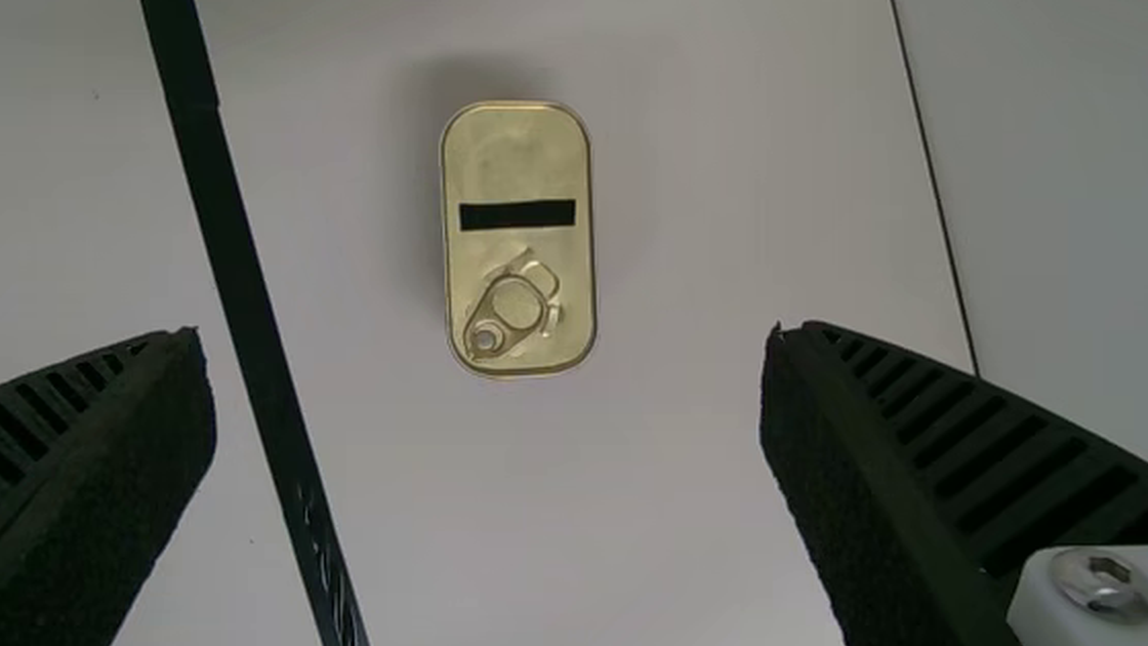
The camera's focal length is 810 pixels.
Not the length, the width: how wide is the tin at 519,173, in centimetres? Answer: 5.6 centimetres.
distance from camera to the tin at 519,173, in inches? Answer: 11.7 inches.
